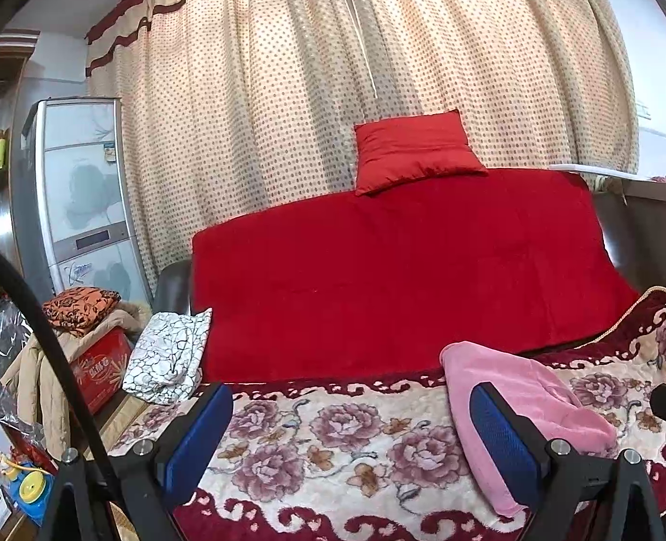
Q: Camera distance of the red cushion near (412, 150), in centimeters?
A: approx. 86 centimeters
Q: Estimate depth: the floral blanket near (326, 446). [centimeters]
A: approx. 44 centimeters
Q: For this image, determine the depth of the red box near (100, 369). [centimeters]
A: approx. 61 centimeters
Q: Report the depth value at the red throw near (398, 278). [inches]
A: approx. 29 inches
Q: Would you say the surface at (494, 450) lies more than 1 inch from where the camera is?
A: yes
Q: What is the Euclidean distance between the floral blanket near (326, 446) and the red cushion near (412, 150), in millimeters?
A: approx. 838 millimeters
